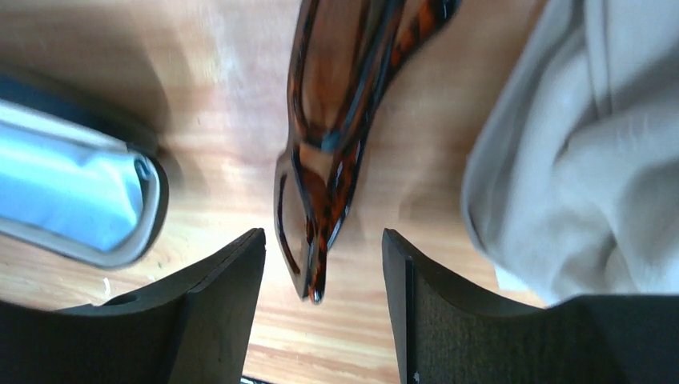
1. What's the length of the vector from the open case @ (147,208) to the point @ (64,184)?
52 millimeters
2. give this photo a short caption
folded glasses on a wooden table
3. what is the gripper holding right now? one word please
nothing
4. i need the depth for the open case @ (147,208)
169 millimeters
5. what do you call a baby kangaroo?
a joey
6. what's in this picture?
a pair of folded tortoiseshell glasses lies on a wooden surface between a dark case with a light blue lining and a crumpled pale cloth, with two black gripper fingers at the bottom.
